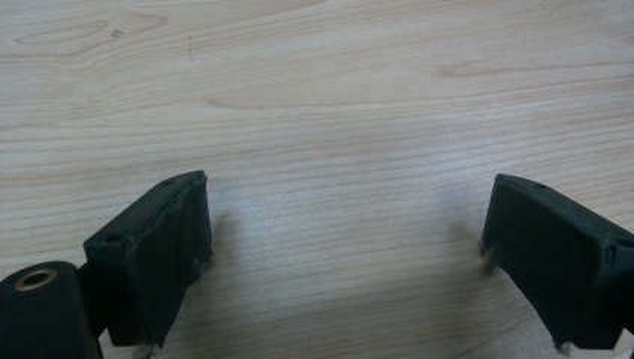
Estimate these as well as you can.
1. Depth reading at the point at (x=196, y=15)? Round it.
15 cm
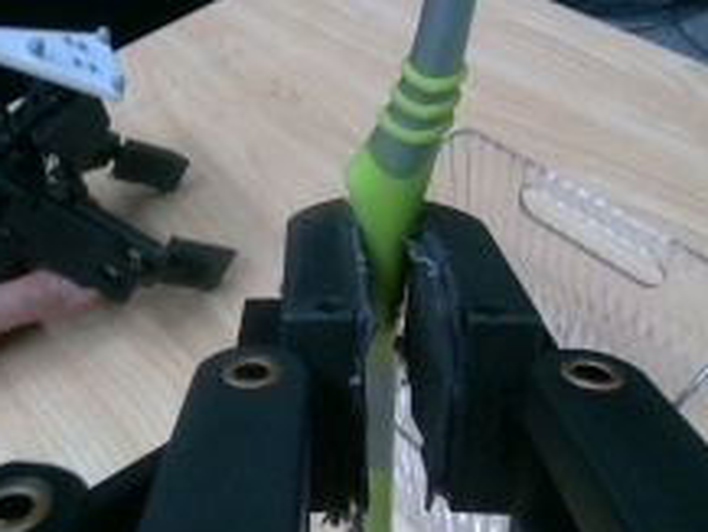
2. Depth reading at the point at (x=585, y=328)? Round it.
26 cm
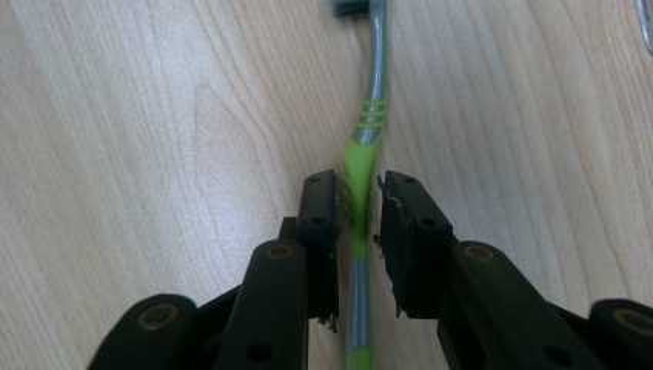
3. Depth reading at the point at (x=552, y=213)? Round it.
12 cm
